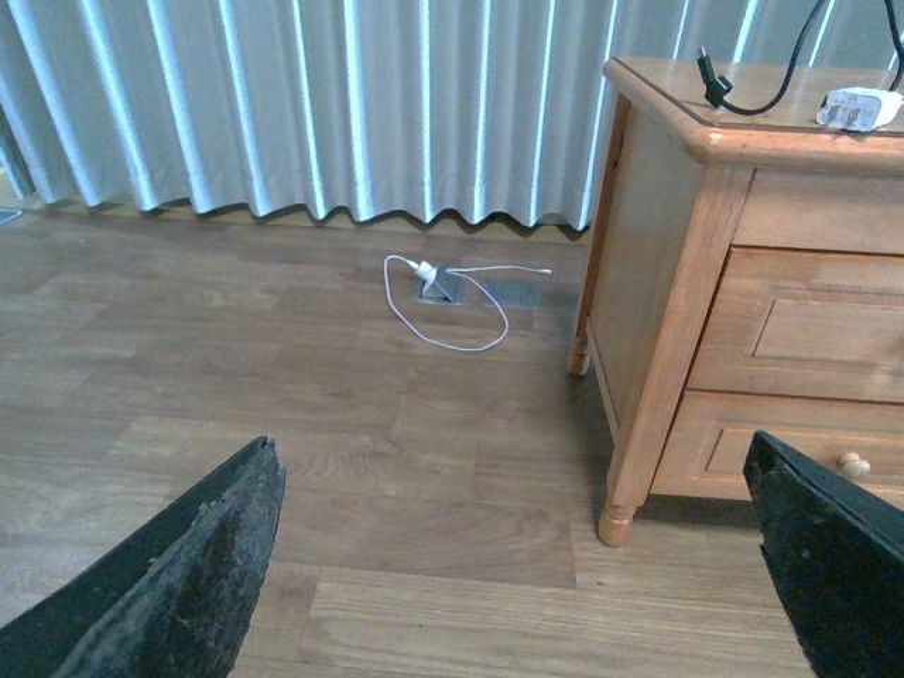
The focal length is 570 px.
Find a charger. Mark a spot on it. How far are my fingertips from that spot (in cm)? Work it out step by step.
Where the fingertips would meet: at (508, 449), depth ≈ 10.2 cm
Charger: at (858, 108), depth ≈ 38.6 cm
Ahead = object depth - fingertip depth = 38.6 - 10.2 = 28.4 cm
Right of the fingertips ≈ 27.1 cm
Down from the fingertips ≈ -18.4 cm
Straight-line distance = √(ahead² + right² + down²) = √(28.4² + 27.1² + (-18.4)²) = 43.4 cm
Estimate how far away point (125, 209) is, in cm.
157.7
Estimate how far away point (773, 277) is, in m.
0.47
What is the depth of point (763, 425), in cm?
55.8
